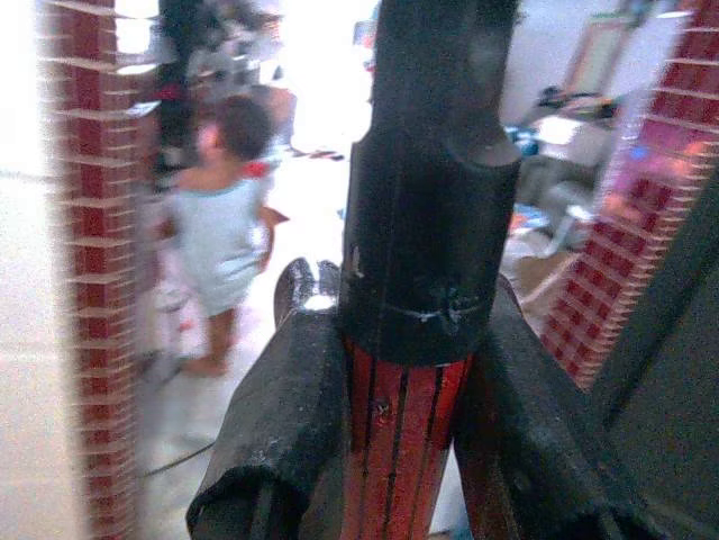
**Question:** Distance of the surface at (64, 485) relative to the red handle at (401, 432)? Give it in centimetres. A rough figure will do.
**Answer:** 79cm

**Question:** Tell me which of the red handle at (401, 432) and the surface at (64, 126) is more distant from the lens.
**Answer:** The surface at (64, 126)

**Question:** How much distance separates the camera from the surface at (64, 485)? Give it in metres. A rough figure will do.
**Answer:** 0.66m

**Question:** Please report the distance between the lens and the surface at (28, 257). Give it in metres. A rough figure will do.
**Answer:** 0.51m

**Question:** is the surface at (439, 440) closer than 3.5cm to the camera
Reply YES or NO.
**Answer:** NO

